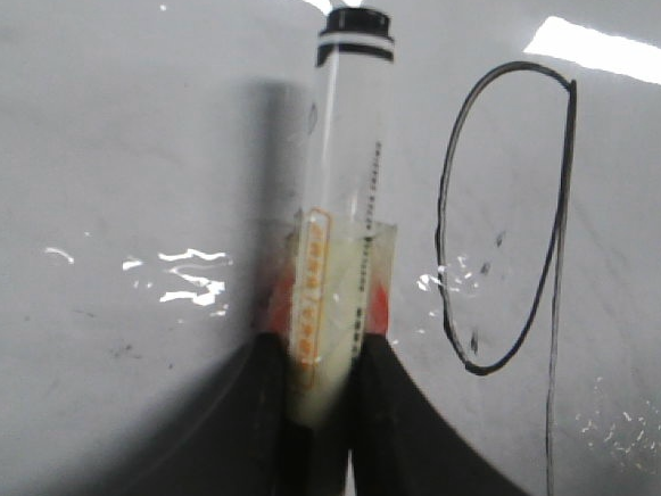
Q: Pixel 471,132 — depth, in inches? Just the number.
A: 5.9
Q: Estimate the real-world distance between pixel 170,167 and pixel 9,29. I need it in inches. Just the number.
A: 1.5
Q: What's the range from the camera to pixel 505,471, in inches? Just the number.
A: 6.5
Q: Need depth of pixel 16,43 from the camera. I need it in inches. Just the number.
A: 3.9
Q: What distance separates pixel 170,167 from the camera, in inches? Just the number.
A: 4.5
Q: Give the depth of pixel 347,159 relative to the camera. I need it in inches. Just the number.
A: 3.8
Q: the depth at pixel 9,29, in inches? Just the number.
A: 3.9
